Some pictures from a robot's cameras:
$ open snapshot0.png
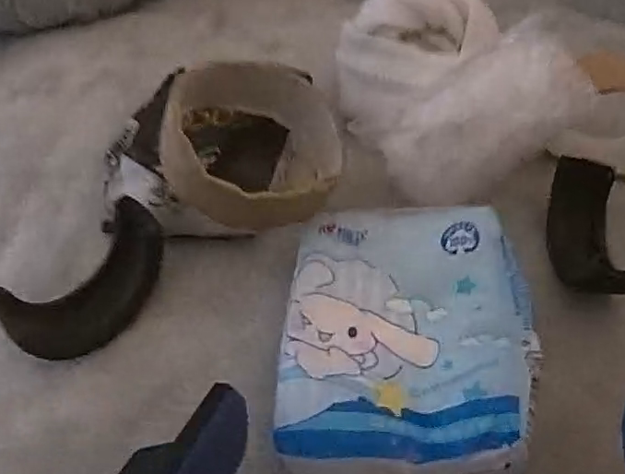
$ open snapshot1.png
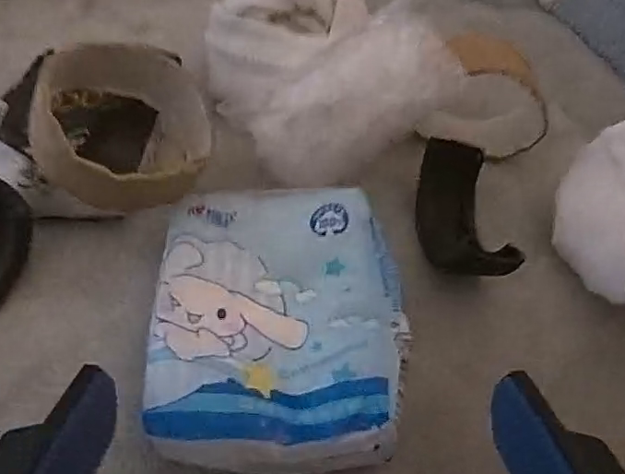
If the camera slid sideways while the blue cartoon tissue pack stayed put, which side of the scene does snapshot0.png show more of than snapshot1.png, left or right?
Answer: left
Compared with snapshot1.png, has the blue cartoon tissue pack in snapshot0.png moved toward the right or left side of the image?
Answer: right
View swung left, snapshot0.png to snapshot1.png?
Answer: no
